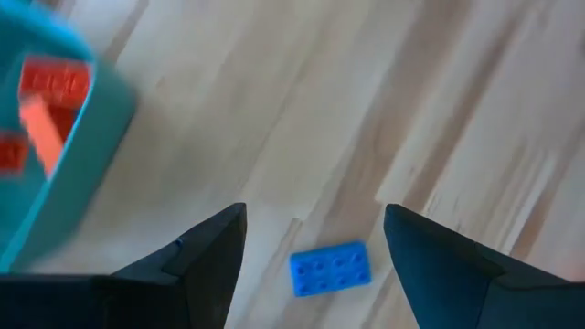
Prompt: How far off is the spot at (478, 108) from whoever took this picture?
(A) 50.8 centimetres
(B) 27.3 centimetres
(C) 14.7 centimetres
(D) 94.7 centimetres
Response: (B)

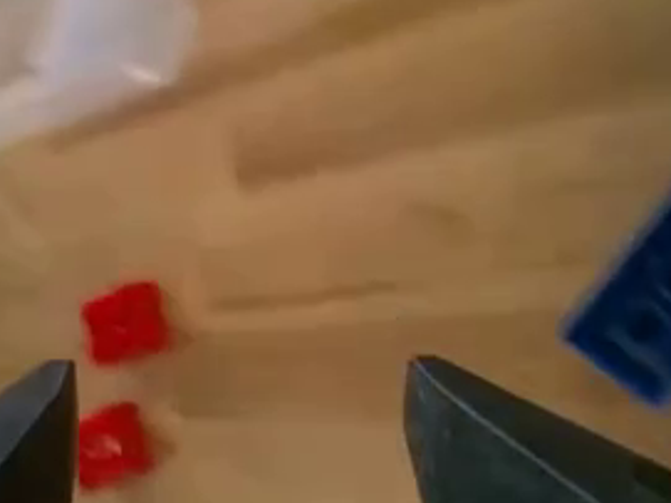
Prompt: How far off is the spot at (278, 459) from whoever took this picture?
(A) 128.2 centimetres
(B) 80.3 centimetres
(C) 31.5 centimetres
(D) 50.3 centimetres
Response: (C)

